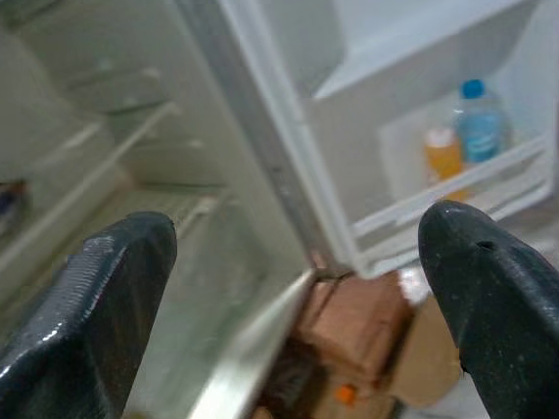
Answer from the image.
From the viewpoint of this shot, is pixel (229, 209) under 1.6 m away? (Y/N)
Y
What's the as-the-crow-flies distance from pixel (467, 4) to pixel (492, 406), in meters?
roughly 0.542 m
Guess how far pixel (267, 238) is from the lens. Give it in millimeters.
roughly 748 mm
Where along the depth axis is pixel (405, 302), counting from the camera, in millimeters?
roughly 835 mm
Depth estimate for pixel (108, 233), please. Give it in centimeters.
roughly 7.7 cm
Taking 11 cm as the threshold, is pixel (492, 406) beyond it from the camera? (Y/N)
N
